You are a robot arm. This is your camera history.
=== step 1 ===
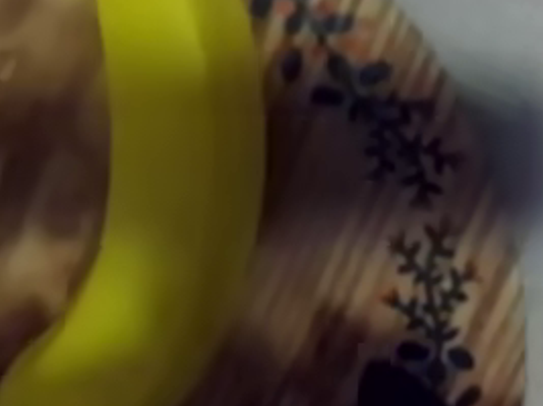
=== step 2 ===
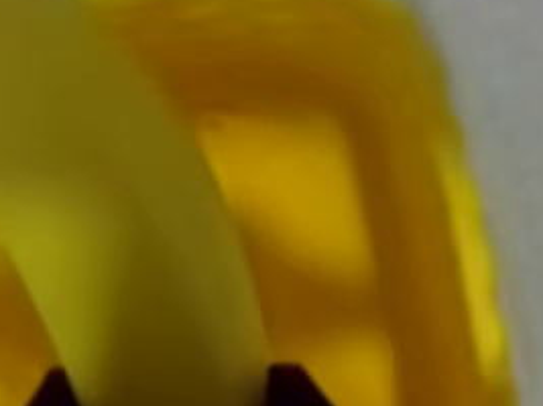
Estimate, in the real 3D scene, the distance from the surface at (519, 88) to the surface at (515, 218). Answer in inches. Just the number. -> 2.0
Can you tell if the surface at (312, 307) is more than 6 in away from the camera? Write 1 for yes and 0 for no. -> 1
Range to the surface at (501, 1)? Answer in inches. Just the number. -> 11.9
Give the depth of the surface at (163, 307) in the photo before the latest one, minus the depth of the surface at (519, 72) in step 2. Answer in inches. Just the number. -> -5.1
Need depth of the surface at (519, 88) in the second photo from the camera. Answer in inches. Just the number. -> 11.9
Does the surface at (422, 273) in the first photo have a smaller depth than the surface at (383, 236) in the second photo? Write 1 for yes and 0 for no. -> 1
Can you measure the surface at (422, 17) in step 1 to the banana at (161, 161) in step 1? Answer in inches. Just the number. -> 3.3
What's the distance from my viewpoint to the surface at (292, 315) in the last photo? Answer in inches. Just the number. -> 12.4
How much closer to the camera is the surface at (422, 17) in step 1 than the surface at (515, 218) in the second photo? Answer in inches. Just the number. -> 3.9
